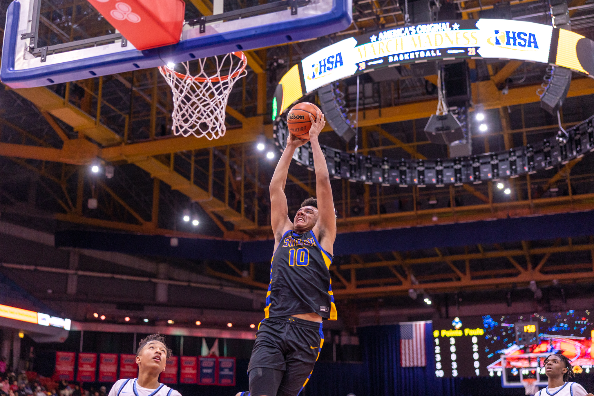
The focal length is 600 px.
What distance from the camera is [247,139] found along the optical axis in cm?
1469

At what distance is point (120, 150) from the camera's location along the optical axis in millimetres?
15156

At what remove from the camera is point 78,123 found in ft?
44.7

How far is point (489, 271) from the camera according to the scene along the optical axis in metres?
22.9

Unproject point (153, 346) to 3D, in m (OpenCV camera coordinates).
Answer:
(-1.13, 1.17, 4.75)

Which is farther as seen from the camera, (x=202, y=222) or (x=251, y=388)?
(x=202, y=222)

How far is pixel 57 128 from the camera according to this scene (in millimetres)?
14945

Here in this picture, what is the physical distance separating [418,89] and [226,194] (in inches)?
271

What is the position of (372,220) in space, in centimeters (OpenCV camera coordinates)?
(248, 76, 1994)

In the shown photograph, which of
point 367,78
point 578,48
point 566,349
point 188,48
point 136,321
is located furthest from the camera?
point 136,321

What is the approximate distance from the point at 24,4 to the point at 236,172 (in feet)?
50.0

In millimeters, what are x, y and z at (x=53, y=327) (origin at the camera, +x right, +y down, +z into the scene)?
(-8040, 4291, 19969)

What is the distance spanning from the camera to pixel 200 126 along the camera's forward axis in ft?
55.3

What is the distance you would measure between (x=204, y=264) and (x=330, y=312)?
22880 mm

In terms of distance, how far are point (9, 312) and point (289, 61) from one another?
11.1 meters

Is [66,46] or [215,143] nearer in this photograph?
[66,46]

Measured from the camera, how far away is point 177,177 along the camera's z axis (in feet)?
53.6

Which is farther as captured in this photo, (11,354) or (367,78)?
(11,354)

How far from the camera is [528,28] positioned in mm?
9117

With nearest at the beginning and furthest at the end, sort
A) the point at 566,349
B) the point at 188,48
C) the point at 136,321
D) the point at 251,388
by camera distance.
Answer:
1. the point at 251,388
2. the point at 188,48
3. the point at 566,349
4. the point at 136,321

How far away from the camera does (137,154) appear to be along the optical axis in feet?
49.6

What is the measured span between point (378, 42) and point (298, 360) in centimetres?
673

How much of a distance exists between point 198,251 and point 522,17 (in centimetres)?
1197
